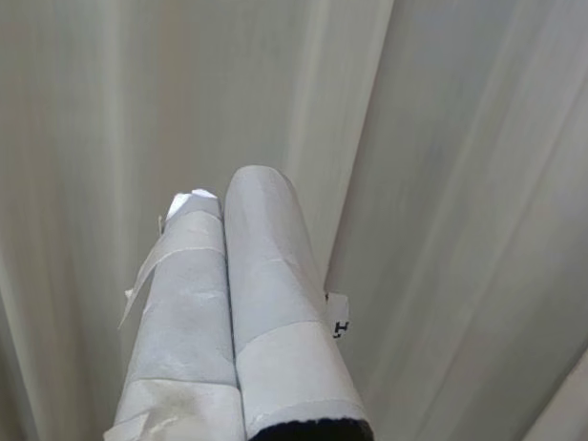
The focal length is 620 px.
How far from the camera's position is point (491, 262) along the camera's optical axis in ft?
2.419

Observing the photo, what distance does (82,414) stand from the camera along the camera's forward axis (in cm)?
89.7

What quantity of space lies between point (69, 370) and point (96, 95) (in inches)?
17.40

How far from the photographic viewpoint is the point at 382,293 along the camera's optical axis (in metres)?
0.803

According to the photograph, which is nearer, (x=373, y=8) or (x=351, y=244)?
(x=373, y=8)

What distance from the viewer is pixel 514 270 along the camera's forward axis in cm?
74.7

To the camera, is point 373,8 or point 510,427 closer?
point 373,8

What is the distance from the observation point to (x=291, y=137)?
2.069 ft

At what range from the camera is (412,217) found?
2.376ft

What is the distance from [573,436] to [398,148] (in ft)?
1.527

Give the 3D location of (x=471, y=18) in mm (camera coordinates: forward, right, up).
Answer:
(582, 151, 176)

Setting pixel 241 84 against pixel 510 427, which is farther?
pixel 510 427

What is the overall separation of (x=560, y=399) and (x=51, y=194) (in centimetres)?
66.5

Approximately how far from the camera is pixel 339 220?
0.688 m

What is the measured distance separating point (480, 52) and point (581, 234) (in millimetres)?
240

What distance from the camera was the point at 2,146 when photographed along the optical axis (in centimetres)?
59.6

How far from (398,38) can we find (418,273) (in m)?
0.301

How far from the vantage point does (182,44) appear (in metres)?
0.562

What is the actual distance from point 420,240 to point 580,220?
15.8cm

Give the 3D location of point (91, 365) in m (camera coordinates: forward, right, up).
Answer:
(0.837, -0.291, -0.210)

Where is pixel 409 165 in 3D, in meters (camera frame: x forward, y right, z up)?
(0.683, 0.117, 0.056)
